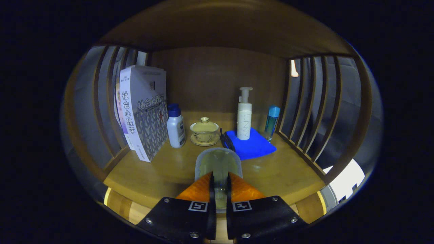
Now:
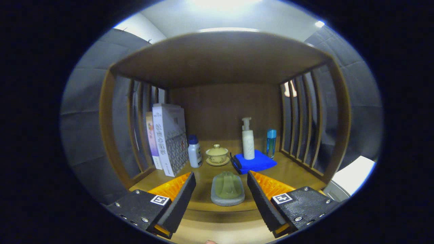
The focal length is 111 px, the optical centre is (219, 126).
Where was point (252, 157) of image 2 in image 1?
[247, 137]
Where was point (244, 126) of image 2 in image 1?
[242, 98]
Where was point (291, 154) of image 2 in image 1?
[290, 139]
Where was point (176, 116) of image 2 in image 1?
[153, 79]
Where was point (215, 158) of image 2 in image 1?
[201, 136]
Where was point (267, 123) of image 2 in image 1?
[268, 98]
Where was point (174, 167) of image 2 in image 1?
[149, 149]
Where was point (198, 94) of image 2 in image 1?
[187, 55]
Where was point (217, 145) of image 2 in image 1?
[205, 119]
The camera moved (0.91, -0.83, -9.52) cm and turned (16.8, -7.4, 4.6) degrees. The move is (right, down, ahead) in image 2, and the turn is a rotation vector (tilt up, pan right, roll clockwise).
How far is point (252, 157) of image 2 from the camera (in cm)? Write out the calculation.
Same point in image 1: (247, 137)
Lens distortion: too large to triangulate
Estimated depth ~ 39.3 cm
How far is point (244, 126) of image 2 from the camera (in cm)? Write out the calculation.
Same point in image 1: (242, 98)
Lens distortion: too large to triangulate
Estimated depth ~ 41.5 cm
